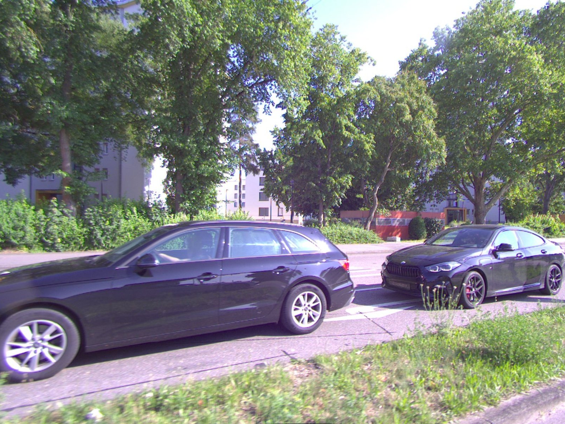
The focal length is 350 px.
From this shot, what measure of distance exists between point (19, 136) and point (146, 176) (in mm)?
14824

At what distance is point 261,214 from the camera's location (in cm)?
6896

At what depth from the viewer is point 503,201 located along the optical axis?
39.7 meters

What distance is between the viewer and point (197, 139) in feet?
57.1

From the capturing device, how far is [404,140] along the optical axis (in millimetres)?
22099

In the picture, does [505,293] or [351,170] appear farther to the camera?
[351,170]

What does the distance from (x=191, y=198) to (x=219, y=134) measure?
3513mm

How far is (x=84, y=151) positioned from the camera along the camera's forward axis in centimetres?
1594

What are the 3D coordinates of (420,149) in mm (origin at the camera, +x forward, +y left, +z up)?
(22563, -9206, 3979)

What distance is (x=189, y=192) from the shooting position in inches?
704

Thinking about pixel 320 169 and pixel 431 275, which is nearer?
pixel 431 275

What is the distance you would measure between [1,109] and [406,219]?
26340 millimetres

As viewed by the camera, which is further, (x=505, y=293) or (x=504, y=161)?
(x=504, y=161)

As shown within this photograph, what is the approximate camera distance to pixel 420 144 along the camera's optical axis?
20517mm

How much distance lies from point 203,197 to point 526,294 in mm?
14795

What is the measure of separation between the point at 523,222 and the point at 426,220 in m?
10.5

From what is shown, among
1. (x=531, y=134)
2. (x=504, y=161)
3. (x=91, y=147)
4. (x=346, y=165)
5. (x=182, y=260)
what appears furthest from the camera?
(x=504, y=161)

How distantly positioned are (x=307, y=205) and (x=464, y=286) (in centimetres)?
2870

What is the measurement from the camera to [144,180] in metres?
37.0

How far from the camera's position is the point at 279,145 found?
47115 mm

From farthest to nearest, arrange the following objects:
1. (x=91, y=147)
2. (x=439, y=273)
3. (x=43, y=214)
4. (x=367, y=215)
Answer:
(x=367, y=215) > (x=91, y=147) > (x=43, y=214) > (x=439, y=273)

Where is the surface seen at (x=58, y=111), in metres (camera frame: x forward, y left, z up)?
(14.53, 8.88, 3.83)

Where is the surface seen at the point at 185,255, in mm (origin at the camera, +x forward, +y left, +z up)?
(4625, 1253, -549)
